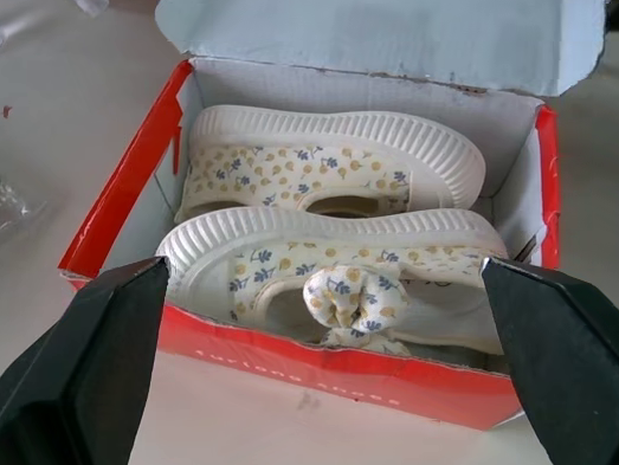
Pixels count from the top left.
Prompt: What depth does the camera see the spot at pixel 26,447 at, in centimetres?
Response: ~5.6 centimetres

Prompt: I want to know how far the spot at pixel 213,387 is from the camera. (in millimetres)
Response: ~240 millimetres

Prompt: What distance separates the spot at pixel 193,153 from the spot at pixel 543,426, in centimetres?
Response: ~22.9 centimetres

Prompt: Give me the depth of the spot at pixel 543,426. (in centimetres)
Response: ~8.0 centimetres

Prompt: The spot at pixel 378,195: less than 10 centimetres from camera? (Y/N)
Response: N

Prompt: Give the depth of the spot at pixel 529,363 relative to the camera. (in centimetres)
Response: ~8.6 centimetres

